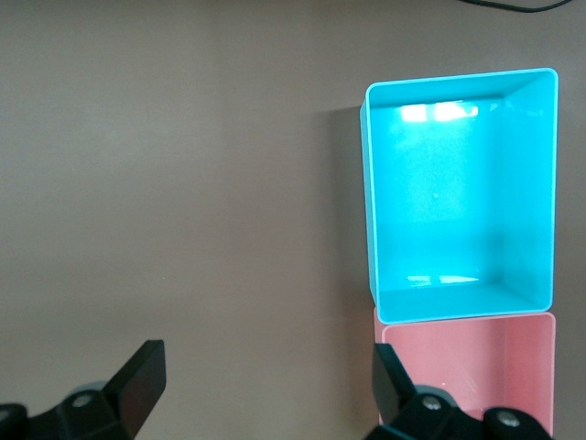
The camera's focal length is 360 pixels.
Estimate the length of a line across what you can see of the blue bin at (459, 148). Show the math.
Actual span ~ 32.3 cm
Edge pixels: (457, 76), (471, 316)
Span in pixels = sqrt((471 - 457)**2 + (316 - 76)**2) = 240 px
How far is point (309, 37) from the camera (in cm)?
52.5
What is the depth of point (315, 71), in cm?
53.3
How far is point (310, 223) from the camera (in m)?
0.569
